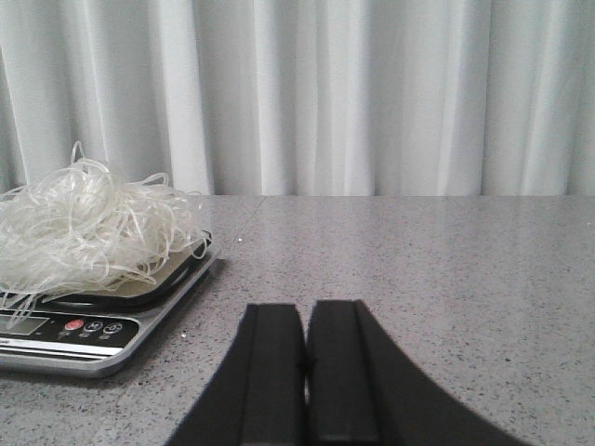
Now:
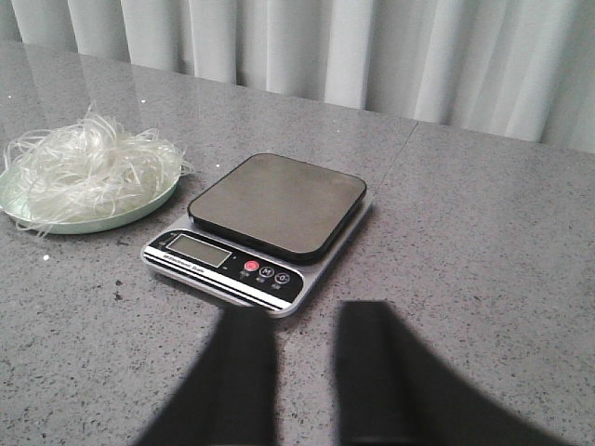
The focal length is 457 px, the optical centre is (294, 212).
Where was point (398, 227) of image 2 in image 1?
[252, 271]
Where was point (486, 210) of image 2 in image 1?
[335, 245]
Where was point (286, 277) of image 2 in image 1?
[118, 326]
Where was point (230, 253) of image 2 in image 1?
[46, 319]
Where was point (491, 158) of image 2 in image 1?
[334, 211]
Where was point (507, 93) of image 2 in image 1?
[336, 158]
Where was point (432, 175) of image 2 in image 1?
[283, 229]
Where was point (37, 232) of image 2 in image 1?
out of view
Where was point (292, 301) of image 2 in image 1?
[124, 346]
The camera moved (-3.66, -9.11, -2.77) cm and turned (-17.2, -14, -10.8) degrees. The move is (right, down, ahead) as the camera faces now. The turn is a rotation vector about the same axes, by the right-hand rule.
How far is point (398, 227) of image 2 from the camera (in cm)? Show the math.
Match in image 1: (252, 271)
Lens distortion: small
Without the rotation = (252, 271) rotated by (17.2, 14, 10.8) degrees = (367, 134)
Parallax in y = 134 - 227 = -93 px
Pixels from centre = 134 - 212 = -78 px
Depth = (focal length · move down - pixels from centre · move ahead) / parallax = (457 · (-9.11) - (-78) · (-2.77)) / (-93) = (-4163.27 - 216.06) / (-93) = -4379.33 / (-93) = 47.1 cm
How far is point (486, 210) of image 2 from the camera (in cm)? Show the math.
Match in image 1: (335, 245)
Lens distortion: small
Without the rotation = (335, 245) rotated by (17.2, 14, 10.8) degrees = (461, 123)
Parallax in y = 123 - 210 = -87 px
Pixels from centre = 123 - 212 = -89 px
Depth = (focal length · move down - pixels from centre · move ahead) / parallax = (457 · (-9.11) - (-89) · (-2.77)) / (-87) = (-4163.27 - 246.53) / (-87) = -4409.8 / (-87) = 50.7 cm
